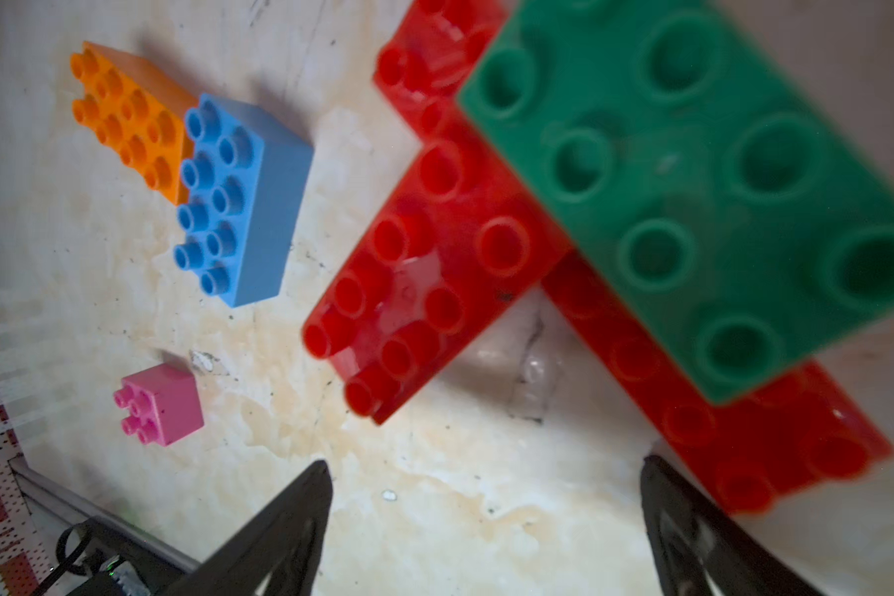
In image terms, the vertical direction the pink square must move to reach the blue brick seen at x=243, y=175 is up.
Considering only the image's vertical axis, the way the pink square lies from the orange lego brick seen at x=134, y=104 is down.
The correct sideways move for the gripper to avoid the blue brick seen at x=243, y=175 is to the right.
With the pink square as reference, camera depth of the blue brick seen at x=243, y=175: closer.
